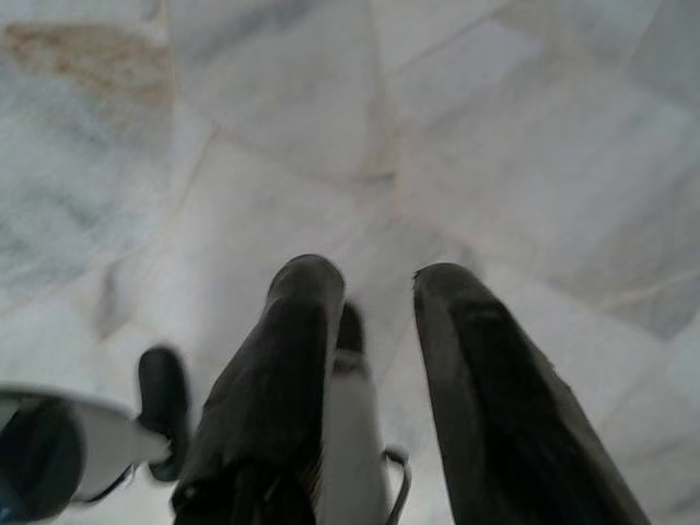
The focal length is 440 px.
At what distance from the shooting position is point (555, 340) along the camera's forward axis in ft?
2.099

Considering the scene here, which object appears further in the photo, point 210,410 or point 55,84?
point 55,84

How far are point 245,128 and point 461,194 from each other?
1.109 feet

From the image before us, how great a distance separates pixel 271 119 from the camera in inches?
26.28

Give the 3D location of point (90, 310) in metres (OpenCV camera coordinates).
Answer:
(-0.387, 0.081, 0.667)

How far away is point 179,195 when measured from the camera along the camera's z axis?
2.188ft

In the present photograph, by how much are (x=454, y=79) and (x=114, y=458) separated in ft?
2.102

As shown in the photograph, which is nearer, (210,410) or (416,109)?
(210,410)

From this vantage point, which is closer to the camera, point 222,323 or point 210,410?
point 210,410

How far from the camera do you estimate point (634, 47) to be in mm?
659

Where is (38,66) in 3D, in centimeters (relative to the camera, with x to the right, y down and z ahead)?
(-47.7, -29.5, 68.7)

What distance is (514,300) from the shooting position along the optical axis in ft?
2.114

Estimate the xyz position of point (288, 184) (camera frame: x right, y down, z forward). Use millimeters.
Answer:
(-88, -108, 662)

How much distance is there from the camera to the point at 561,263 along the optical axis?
0.644 m

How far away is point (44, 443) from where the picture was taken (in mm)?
319

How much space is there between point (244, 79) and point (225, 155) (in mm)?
121

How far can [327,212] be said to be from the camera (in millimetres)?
659

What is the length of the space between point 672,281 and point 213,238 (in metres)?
0.676

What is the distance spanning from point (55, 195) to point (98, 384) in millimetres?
296

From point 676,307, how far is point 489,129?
14.76 inches

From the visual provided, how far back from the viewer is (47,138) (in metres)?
0.681
